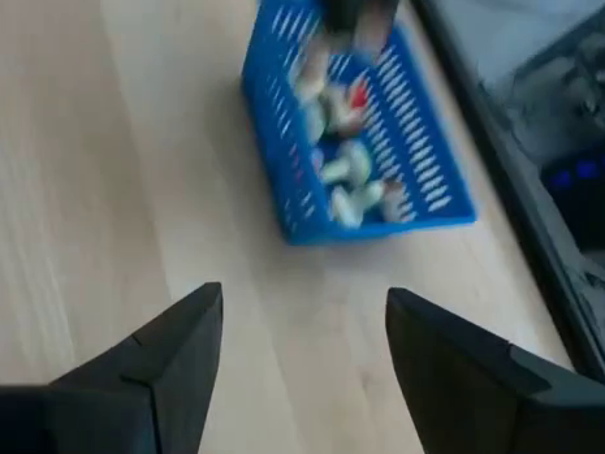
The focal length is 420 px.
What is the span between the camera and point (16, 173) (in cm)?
18.6

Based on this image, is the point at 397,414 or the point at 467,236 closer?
the point at 397,414

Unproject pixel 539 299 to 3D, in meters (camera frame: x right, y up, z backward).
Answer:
(0.194, -0.060, -0.361)

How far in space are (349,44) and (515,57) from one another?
290.0cm

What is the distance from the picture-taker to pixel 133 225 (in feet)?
0.677

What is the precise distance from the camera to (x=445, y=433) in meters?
0.080

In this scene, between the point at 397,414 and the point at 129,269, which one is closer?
the point at 129,269

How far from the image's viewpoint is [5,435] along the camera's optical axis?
3.3cm

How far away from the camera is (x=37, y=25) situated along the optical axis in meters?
0.217

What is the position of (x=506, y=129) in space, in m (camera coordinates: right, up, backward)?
(1.037, 0.499, -2.230)

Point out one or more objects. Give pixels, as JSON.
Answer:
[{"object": "blue basket", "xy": [351, 137]}]

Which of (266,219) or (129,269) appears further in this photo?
(266,219)

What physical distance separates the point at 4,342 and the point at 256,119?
177 millimetres

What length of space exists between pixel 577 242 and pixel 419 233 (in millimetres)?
2237

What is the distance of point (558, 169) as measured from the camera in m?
2.221

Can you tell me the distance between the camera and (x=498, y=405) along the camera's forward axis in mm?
66

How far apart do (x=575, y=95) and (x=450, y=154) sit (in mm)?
2773

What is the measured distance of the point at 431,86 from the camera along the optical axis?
1.295ft
